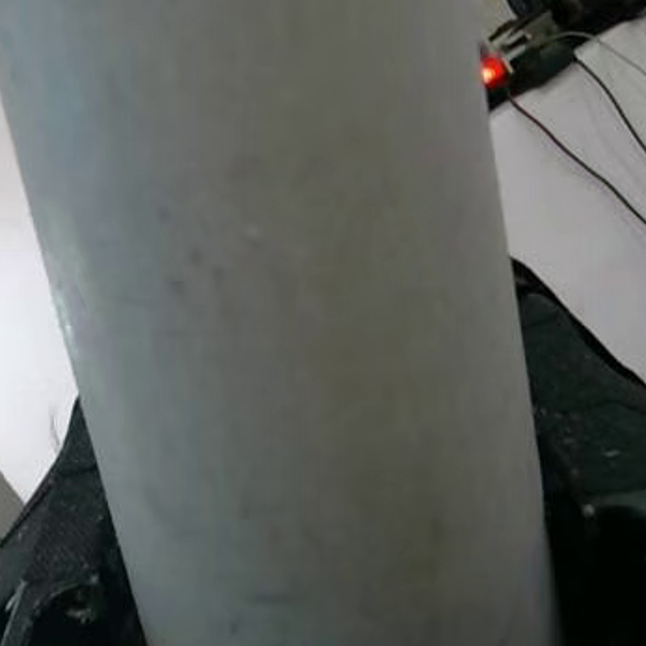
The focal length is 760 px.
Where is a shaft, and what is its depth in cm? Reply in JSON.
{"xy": [276, 270], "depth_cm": 5.2}
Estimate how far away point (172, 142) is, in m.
0.05
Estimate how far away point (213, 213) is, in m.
0.05
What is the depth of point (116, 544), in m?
0.06
